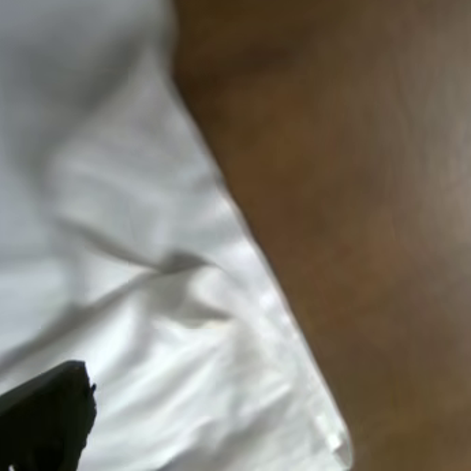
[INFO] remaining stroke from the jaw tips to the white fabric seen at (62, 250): 7.9 centimetres
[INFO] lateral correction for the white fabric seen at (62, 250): 9.2 centimetres left
